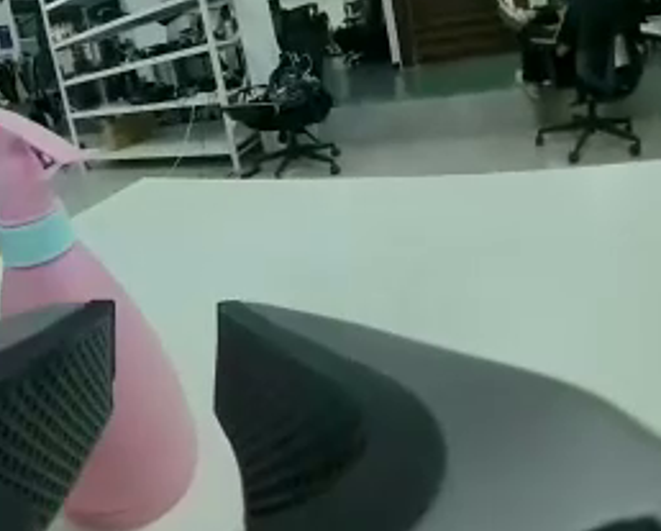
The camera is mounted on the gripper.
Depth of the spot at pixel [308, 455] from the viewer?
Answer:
0.089 meters
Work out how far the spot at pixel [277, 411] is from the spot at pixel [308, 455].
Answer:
0.012 meters
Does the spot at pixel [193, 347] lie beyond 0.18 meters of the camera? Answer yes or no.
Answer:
Yes
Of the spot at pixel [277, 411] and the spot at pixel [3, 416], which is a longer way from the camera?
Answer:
The spot at pixel [277, 411]
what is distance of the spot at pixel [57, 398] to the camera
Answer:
0.080 meters
